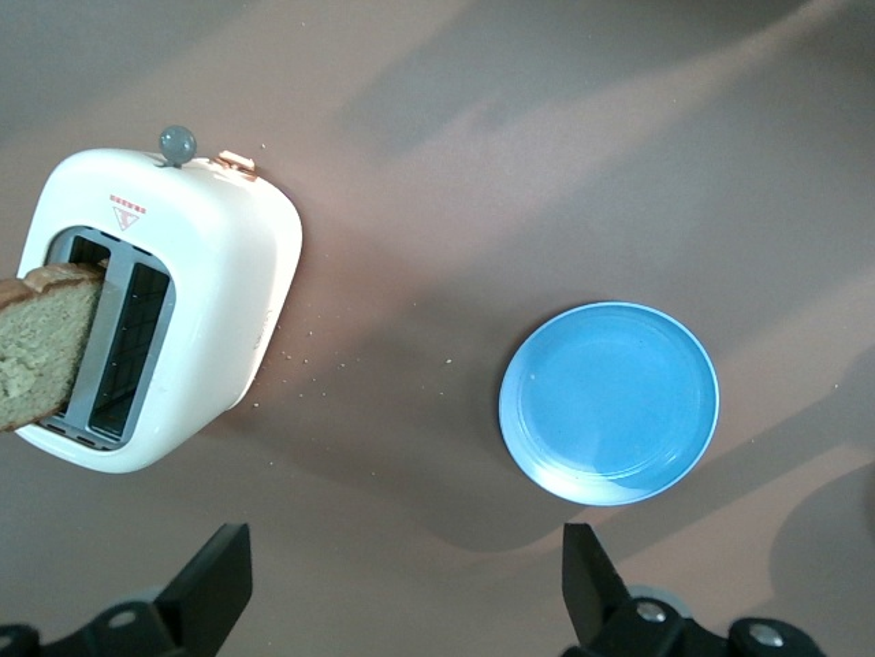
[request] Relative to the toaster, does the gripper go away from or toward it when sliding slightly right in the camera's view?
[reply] away from
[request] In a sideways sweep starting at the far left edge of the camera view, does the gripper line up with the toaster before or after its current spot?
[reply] before
